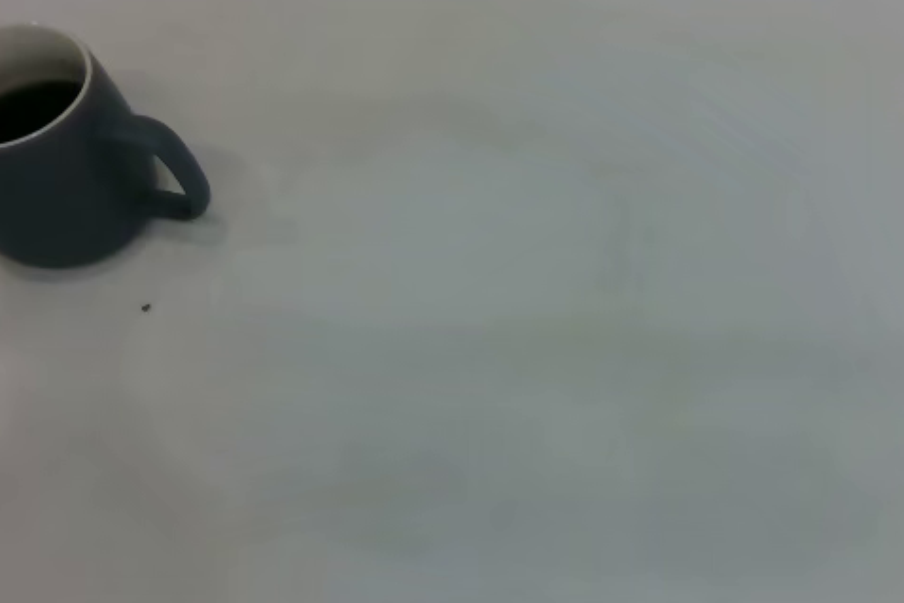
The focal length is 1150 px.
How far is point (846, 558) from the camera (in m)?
0.497
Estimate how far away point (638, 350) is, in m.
0.548
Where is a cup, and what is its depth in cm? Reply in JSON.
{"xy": [52, 182], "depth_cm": 51.7}
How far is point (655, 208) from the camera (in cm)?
58.9
